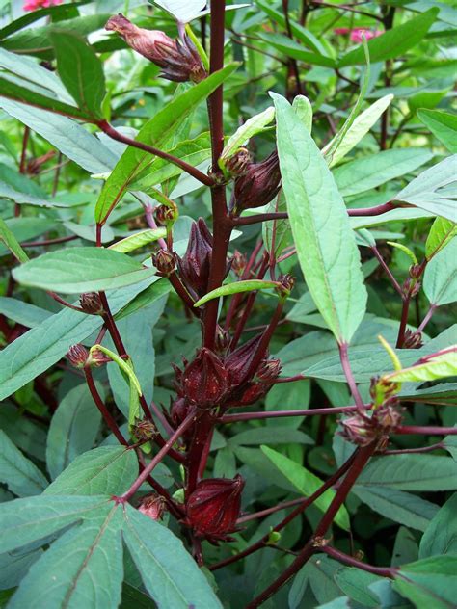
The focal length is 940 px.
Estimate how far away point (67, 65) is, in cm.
42.9
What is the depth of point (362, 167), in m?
0.694
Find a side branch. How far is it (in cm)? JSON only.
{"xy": [155, 152], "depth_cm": 47.2}
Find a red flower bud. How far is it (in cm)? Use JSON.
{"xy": [161, 50], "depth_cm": 50.0}
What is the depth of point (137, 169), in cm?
51.6
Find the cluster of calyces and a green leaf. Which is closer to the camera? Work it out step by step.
Cluster of calyces: at (224, 379), depth: about 54.7 cm
Green leaf: at (320, 227), depth: about 48.9 cm
Depths: 48.9 < 54.7
Closer: green leaf
